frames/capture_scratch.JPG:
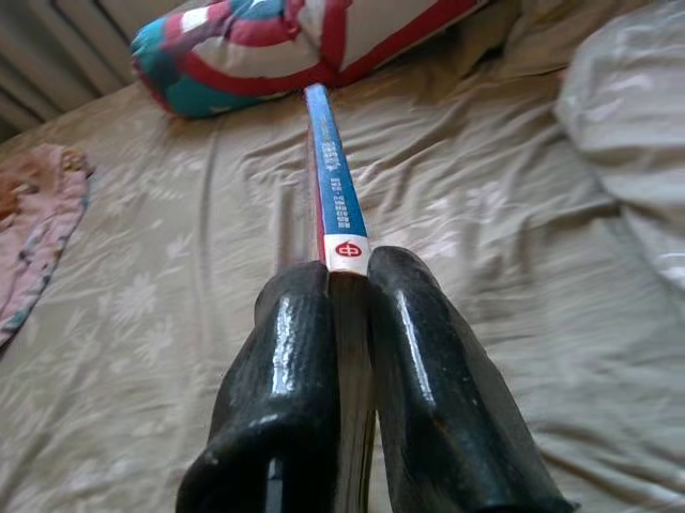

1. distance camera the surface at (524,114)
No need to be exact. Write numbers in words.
twenty-two inches
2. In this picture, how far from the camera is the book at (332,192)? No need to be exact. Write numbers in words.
five inches
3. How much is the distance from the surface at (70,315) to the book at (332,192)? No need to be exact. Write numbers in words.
twenty-eight inches
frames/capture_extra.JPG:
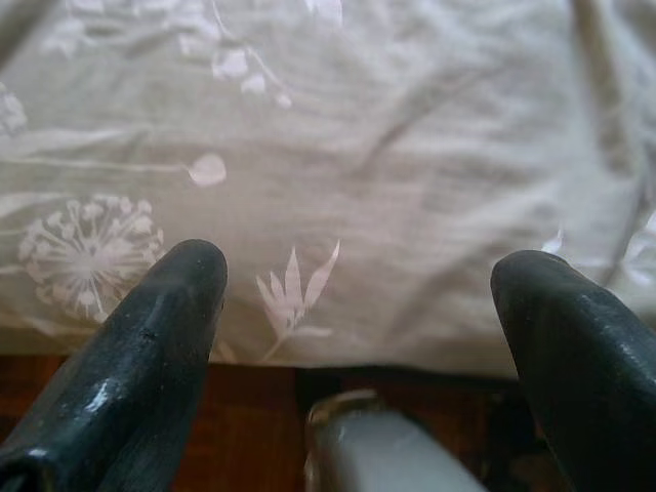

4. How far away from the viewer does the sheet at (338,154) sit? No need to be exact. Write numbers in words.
ten inches
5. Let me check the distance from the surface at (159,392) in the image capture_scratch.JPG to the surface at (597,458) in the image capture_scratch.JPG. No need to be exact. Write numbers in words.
eighteen inches
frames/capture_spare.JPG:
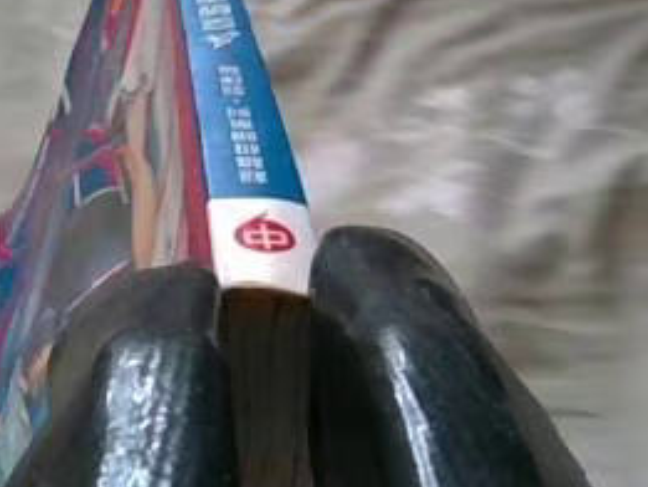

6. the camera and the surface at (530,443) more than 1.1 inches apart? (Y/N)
Y
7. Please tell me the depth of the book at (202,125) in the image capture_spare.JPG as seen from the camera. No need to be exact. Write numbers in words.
five inches
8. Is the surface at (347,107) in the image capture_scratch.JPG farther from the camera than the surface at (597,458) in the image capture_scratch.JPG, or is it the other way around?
the surface at (347,107) in the image capture_scratch.JPG
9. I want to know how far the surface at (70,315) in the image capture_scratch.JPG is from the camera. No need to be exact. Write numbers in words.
twenty-seven inches
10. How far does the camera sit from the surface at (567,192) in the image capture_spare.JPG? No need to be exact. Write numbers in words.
twenty inches
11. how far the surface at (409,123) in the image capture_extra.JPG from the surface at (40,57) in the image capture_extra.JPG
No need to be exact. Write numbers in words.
nine inches
